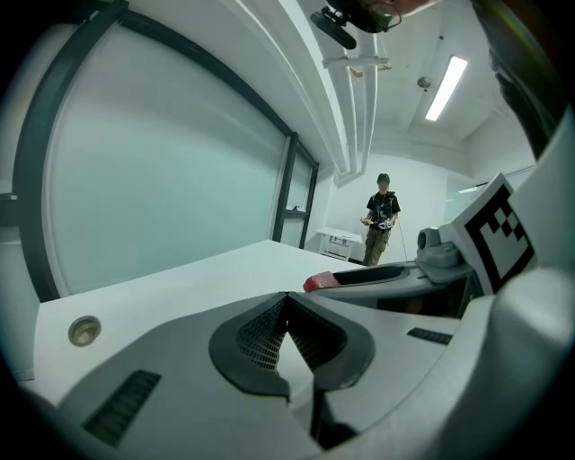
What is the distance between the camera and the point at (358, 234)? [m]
roughly 2.846 m
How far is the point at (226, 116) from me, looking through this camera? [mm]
roughly 697 mm
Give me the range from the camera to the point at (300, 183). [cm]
roughly 190.0 cm
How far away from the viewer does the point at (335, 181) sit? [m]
roughly 2.597 m
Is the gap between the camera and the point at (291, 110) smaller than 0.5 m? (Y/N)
N
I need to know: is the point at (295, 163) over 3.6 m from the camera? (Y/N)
N
